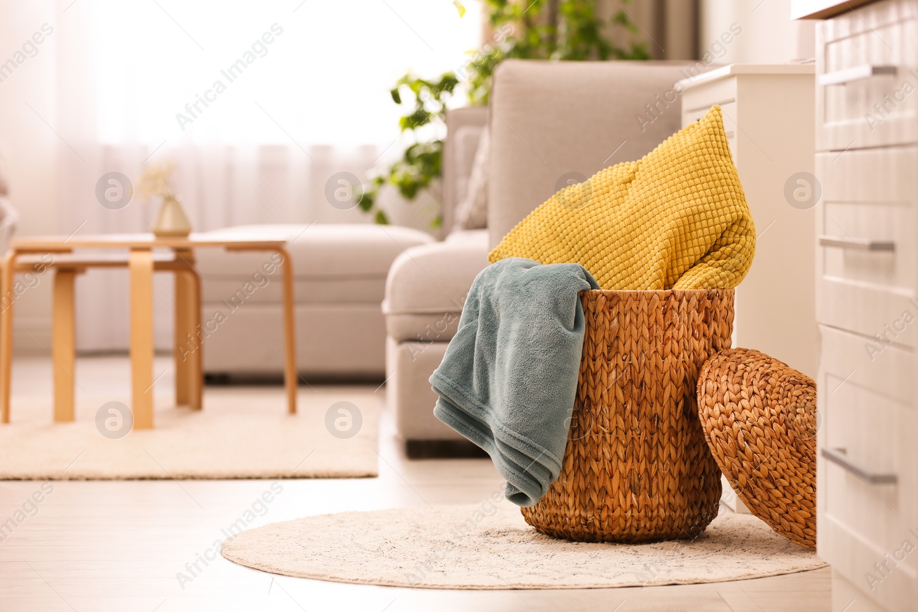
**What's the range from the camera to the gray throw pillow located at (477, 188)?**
410 cm

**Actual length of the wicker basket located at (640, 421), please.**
41 cm

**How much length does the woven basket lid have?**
33 cm

